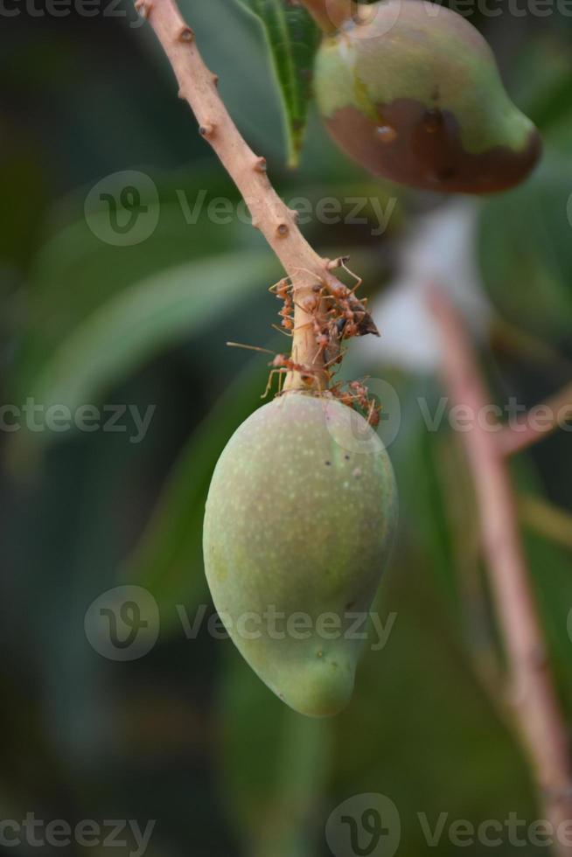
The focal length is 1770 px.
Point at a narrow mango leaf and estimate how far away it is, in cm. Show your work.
Pixel: (147, 323)
Edge pixels: (31, 393), (266, 254)
Span in the image = √((266 - 31)² + (393 - 254)²) = 273 px
True span ≈ 8.3 cm
Depth = focal length · true span / span in the image = 1770 · 8.3 / 273 = 53.8 cm
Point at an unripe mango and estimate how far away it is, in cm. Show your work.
Pixel: (301, 544)
Edge pixels: (296, 709), (303, 394)
Span in the image = √((303 - 296)² + (709 - 394)²) = 315 px
True span ≈ 5.7 cm
Depth = focal length · true span / span in the image = 1770 · 5.7 / 315 = 32.0 cm
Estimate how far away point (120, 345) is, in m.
0.528
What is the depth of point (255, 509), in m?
0.317
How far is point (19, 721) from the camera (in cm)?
68.2
